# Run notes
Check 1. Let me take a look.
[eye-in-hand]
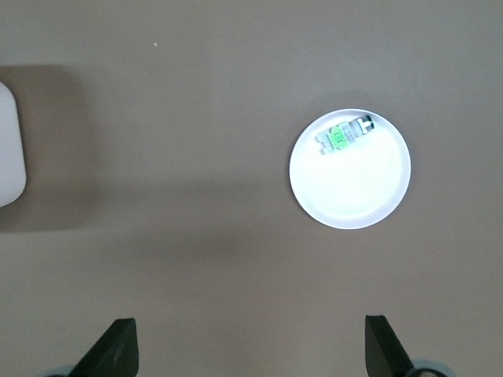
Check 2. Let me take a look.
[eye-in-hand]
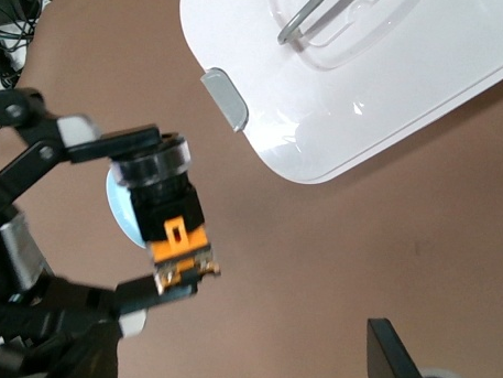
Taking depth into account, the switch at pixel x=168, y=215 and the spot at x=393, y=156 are 32.8 cm apart.
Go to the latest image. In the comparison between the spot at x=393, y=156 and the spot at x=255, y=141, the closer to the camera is the spot at x=255, y=141.
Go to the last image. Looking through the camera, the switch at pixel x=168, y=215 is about 25.8 cm away.
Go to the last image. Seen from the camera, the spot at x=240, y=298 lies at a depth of 77.2 cm.
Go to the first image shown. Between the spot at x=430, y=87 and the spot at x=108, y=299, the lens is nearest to the spot at x=430, y=87.
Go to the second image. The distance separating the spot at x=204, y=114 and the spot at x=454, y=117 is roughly 36.7 cm.
